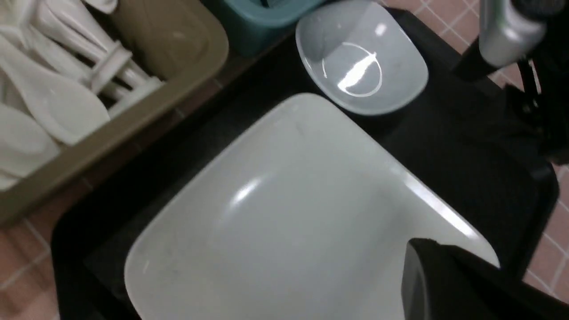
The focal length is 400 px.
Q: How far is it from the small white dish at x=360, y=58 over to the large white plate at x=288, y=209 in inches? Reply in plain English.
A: Roughly 7.8 inches.
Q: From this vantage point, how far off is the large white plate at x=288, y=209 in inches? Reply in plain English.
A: 13.1 inches or so.
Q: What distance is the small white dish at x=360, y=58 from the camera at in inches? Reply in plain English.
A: 17.0 inches.
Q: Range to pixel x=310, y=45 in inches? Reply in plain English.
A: Approximately 15.9 inches.
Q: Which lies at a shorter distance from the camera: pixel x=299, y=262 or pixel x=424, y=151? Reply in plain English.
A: Pixel x=299, y=262 is in front.
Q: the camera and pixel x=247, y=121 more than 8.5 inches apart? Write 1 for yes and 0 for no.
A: 1
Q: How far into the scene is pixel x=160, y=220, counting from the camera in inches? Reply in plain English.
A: Close to 11.5 inches.
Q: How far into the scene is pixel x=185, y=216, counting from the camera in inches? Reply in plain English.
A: Roughly 11.9 inches.
